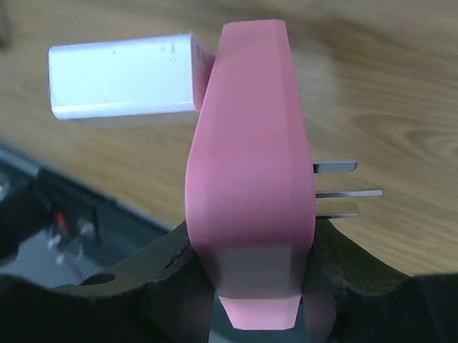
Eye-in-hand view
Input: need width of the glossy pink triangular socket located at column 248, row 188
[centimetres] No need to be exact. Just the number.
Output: 3
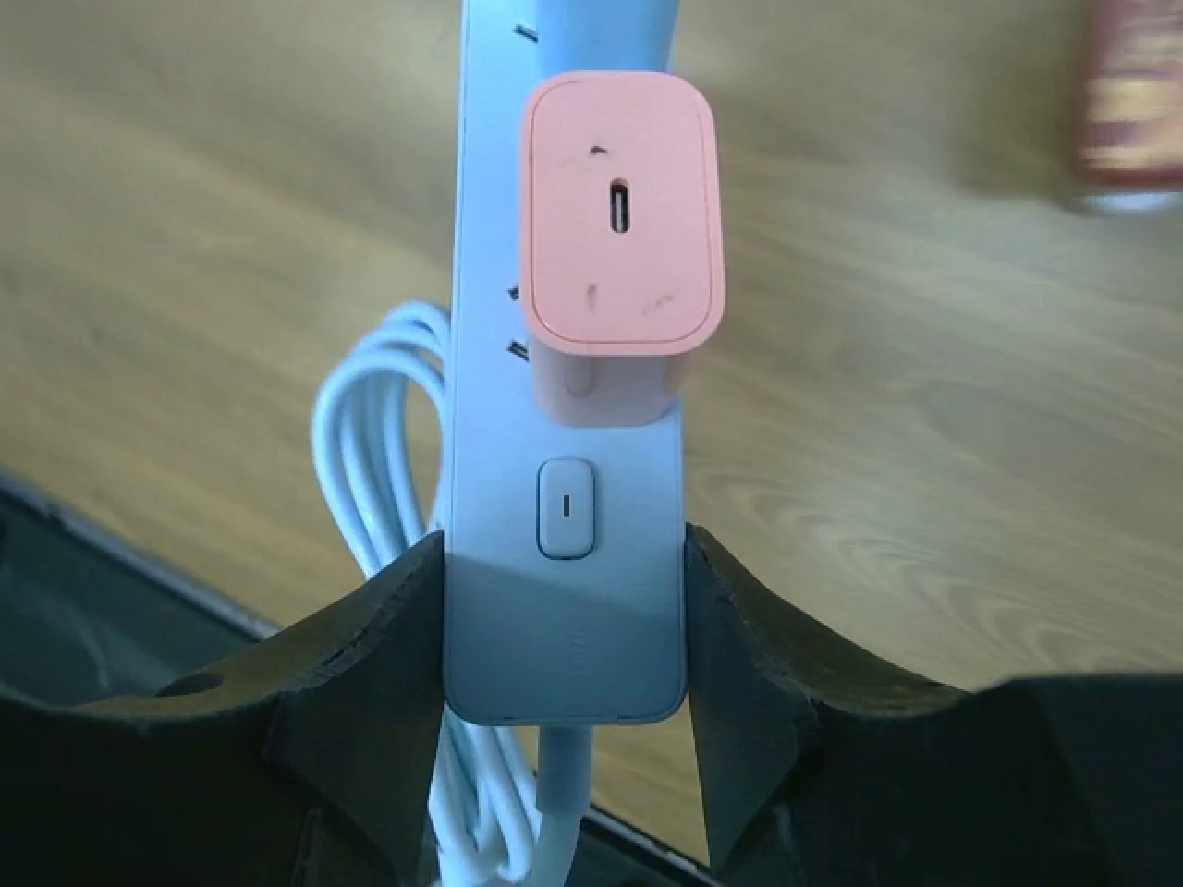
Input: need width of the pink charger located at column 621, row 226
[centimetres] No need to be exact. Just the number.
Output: 3
